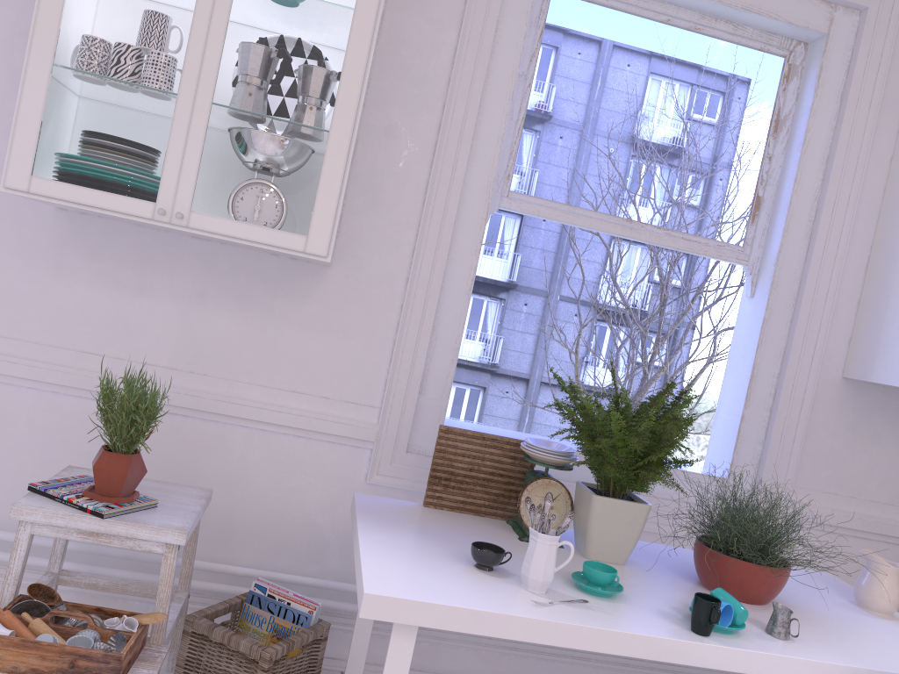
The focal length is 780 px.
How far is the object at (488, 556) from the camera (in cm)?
177.4
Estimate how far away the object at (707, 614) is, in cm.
164.0
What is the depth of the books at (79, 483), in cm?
193.7
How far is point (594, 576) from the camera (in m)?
1.75
